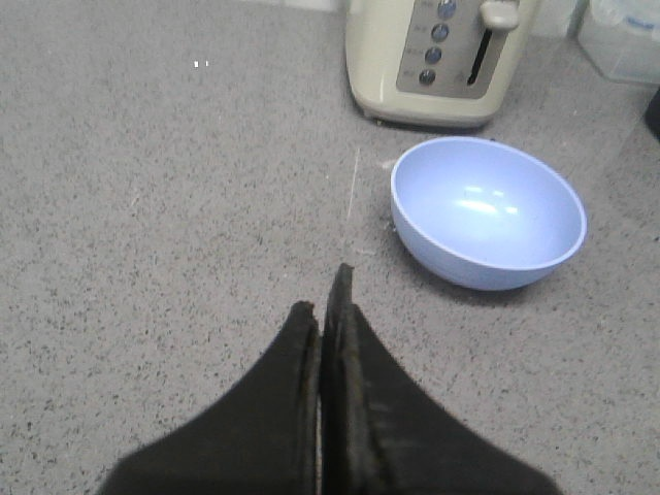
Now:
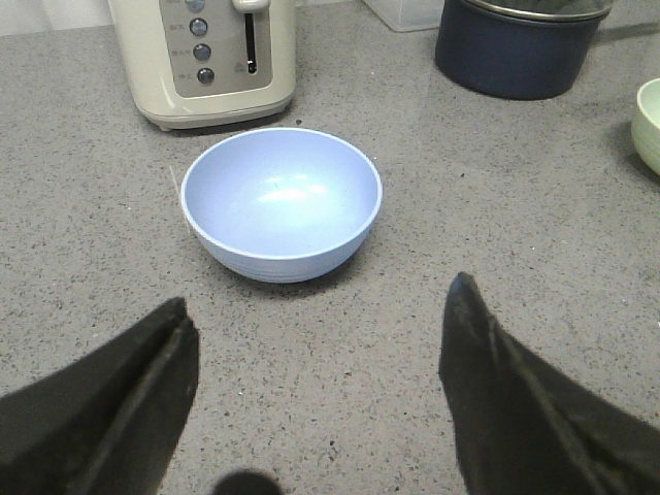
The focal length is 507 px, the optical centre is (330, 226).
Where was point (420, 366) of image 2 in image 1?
[579, 410]
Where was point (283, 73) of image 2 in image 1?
[496, 92]
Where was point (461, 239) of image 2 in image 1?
[644, 302]
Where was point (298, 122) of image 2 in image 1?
[492, 141]
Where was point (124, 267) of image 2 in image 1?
[316, 226]
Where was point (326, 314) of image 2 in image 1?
[492, 328]
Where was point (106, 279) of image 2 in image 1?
[300, 231]
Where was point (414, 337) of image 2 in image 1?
[578, 380]
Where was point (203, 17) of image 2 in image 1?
[448, 24]
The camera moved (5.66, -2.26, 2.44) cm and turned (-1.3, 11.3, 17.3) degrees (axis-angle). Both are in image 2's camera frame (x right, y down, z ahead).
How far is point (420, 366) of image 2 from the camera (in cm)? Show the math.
Same point in image 1: (579, 410)
Lens distortion: small
Corrected for the turn = (579, 410) rotated by (1.3, -11.3, -17.3) degrees = (502, 322)
Shift in x = 502 − 420 = 82 px
Pixels from centre = 502 − 330 = 172 px
Depth = (focal length × move right − pixels from centre × move ahead) ÷ shift = (507 × 5.66 − 172 × 2.44) ÷ 82 = (2869.62 − 419.68) ÷ 82 = 2449.94 ÷ 82 = 29.9 cm
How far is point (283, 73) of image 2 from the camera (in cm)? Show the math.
Same point in image 1: (496, 92)
Lens distortion: small
Corrected for the turn = (496, 92) rotated by (1.3, -11.3, -17.3) degrees = (346, 57)
Shift in x = 346 − 283 = 63 px
Pixels from centre = 346 − 330 = 16 px
Depth = (focal length × move right − pixels from centre × move ahead) ÷ shift = (507 × 5.66 − 16 × 2.44) ÷ 63 = (2869.62 − 39.04) ÷ 63 = 2830.58 ÷ 63 = 44.9 cm
